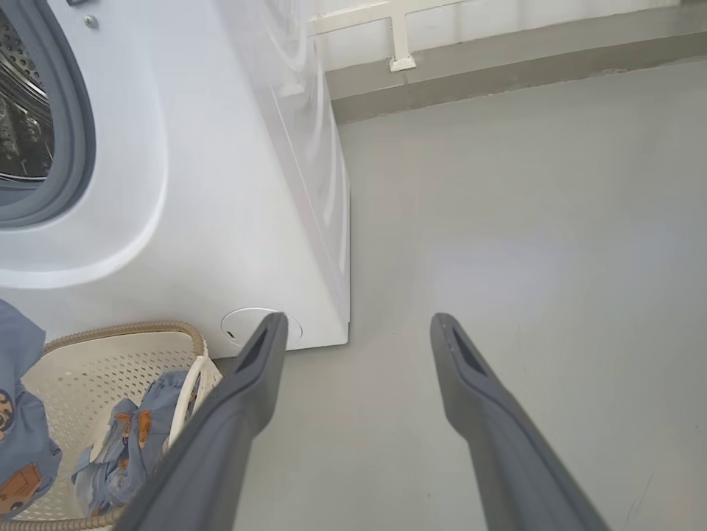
is point (x=260, y=91) nearer to camera compared to point (x=375, y=246)
(A) No
(B) Yes
B

What is the depth value of point (x=465, y=507)?
(A) 18.0 centimetres
(B) 36.4 centimetres
B

Say how far point (x=464, y=51) is from point (x=660, y=141).
(A) 55.6 centimetres
(B) 110.9 centimetres
A

What is the distance between point (x=375, y=246) and point (x=529, y=21), measured point to point?
(A) 88.2 centimetres
(B) 138.0 centimetres
(C) 215.8 centimetres
A

How far away from the viewer does point (x=413, y=332) sit?
(A) 51.6 centimetres
(B) 86.6 centimetres
A

What is the depth value of point (x=660, y=141)?
(A) 27.4 centimetres
(B) 43.7 centimetres
(C) 69.5 centimetres
C

How much distance lies between point (x=413, y=332) and point (x=465, y=507), point to point?
(A) 21.4 centimetres
(B) 13.6 centimetres
(C) 8.6 centimetres
(D) 33.7 centimetres
A

How far into the scene is point (x=529, y=21), counting from the camera?
(A) 15.3 centimetres
(B) 101.9 centimetres
(C) 28.8 centimetres
(D) 54.2 centimetres
B

